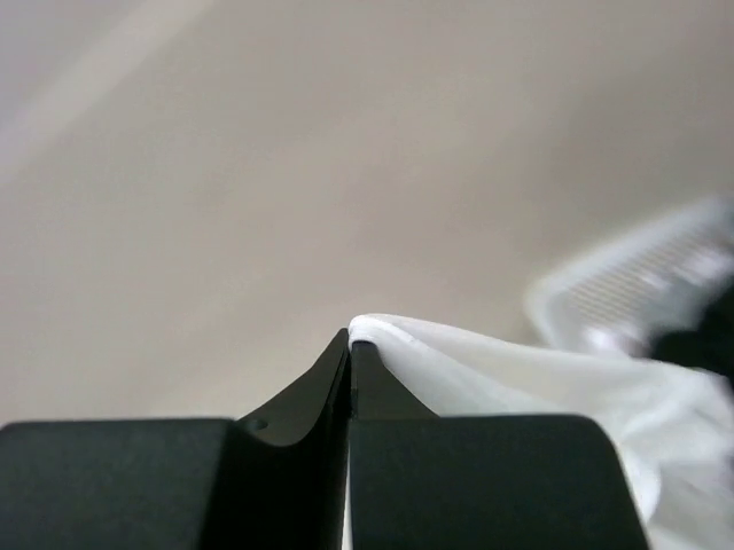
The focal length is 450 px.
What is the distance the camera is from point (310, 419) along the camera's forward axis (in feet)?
0.26

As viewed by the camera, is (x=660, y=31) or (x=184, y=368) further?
(x=184, y=368)

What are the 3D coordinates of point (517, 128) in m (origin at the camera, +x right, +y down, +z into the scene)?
(0.135, -0.136, 0.406)

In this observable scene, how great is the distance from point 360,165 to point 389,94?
0.219 feet

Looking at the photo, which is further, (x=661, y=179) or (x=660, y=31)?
(x=661, y=179)

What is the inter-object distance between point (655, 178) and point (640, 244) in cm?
7.6

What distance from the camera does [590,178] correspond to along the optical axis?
456mm

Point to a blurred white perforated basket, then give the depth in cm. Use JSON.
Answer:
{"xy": [638, 281], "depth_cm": 50.5}

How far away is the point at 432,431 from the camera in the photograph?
3.4cm

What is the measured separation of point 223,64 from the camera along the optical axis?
1.091ft

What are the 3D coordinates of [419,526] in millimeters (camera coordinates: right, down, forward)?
(3, 16, 29)

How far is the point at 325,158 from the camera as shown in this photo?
39.6cm

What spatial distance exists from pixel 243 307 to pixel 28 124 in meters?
0.25

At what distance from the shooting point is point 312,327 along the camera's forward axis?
54.0cm

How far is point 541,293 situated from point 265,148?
0.34 m

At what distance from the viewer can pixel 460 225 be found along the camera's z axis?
471mm

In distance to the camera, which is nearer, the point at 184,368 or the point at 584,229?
the point at 584,229

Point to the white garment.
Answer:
[493,372]

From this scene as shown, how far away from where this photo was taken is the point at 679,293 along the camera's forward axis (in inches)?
18.25
